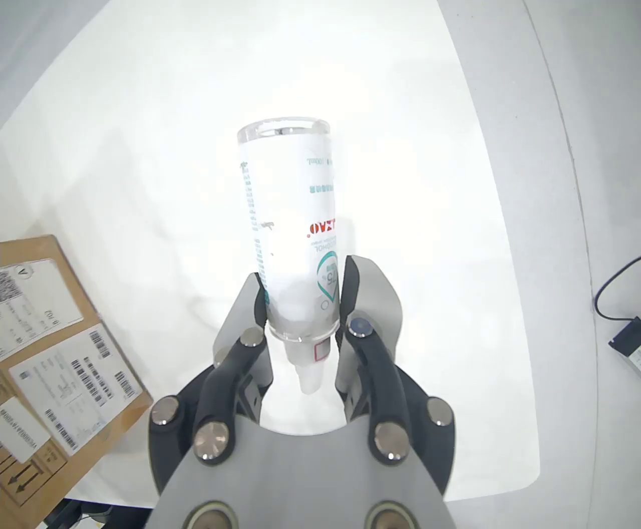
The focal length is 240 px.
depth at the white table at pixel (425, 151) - 0.176 meters
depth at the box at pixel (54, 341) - 0.226 meters
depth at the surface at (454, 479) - 0.254 meters
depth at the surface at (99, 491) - 0.415 meters
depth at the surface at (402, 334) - 0.219 meters
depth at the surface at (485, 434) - 0.231 meters
